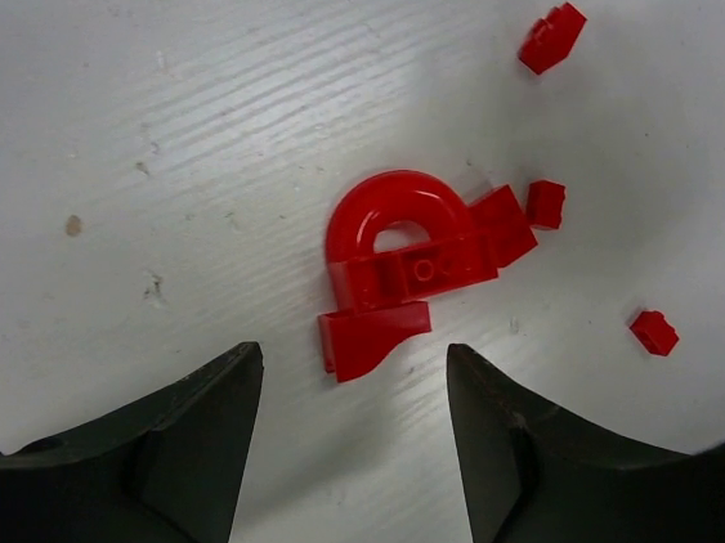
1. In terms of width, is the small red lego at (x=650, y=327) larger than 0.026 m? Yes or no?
no
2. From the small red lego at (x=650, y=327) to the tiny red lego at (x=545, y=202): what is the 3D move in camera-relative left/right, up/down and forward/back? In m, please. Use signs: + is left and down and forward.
0.047, -0.045, -0.017
